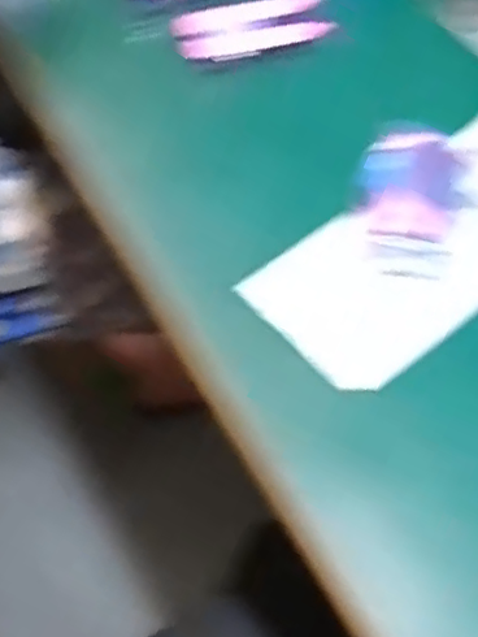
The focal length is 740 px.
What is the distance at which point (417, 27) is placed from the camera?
634mm

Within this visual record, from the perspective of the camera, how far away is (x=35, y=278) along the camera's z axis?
0.73 metres

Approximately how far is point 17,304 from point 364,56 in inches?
15.77

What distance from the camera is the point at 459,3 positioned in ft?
1.77

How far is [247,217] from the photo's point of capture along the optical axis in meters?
0.67

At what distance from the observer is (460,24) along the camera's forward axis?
53.9 centimetres

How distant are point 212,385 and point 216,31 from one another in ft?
0.88

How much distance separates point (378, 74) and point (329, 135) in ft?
0.21

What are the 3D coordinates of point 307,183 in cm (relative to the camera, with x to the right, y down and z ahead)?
(6.2, -12.1, 67.2)

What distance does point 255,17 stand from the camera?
1.735ft

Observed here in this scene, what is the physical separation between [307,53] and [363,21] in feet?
0.18

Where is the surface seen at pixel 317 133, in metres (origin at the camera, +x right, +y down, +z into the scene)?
(0.069, -0.163, 0.660)

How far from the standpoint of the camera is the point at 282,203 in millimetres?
671

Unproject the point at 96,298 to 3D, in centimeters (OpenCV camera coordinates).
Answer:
(-14.7, -2.0, 76.9)

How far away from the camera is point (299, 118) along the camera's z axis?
2.142 feet

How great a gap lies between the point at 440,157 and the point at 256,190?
0.765ft

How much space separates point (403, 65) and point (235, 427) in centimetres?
40.3

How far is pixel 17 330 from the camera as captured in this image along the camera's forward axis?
746mm
